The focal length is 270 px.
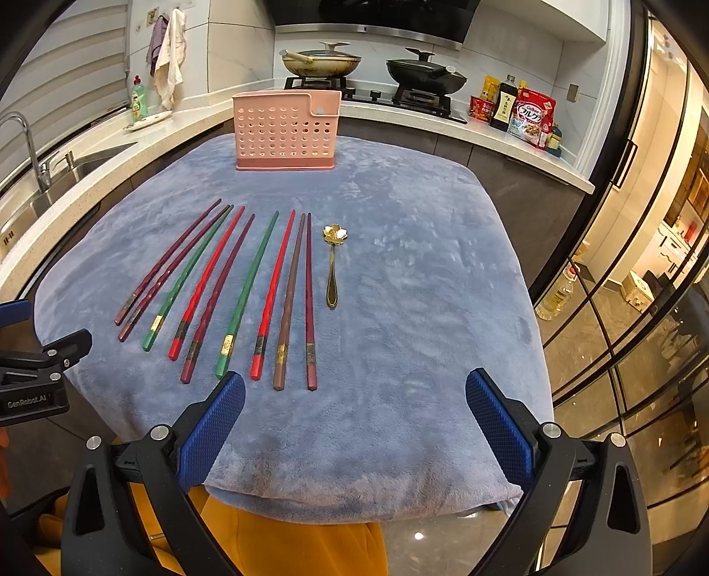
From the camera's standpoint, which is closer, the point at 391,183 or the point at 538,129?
the point at 391,183

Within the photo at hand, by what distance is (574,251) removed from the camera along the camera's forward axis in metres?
0.933

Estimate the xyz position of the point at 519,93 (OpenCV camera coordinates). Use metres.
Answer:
(0.693, -0.870, 0.768)

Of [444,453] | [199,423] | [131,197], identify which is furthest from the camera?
[131,197]

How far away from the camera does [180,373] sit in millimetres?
194

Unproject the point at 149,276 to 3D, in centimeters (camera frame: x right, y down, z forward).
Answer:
(-24.1, -2.5, 25.2)

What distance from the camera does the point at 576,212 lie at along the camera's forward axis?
803 mm

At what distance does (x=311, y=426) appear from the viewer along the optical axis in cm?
18.7

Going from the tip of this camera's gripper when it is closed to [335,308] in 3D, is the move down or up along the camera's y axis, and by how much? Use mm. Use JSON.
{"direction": "up", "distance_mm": 27}

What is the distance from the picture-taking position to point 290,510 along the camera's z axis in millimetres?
156

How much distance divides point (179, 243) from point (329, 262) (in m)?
0.199

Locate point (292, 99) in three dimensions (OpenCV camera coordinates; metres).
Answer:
(-0.104, -0.322, 0.353)

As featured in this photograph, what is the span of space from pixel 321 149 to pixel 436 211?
229 millimetres

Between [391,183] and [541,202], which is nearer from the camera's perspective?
[391,183]

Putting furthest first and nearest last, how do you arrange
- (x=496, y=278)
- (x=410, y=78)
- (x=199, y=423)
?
(x=410, y=78) → (x=496, y=278) → (x=199, y=423)

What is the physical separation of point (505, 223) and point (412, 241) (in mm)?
800

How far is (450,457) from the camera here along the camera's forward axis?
17.9cm

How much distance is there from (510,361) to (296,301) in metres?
0.225

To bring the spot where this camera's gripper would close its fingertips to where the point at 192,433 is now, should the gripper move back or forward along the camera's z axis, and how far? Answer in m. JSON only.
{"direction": "back", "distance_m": 0.063}

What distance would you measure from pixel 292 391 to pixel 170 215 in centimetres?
32.9

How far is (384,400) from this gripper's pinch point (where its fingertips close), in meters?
0.093

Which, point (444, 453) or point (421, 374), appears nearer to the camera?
point (444, 453)

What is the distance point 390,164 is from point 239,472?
22.13 inches

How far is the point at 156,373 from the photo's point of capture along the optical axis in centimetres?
18.9

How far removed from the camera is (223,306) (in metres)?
0.246

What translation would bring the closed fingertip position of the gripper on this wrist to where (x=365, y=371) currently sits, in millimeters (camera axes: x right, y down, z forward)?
(6, 25, 94)

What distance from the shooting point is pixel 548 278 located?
3.519ft
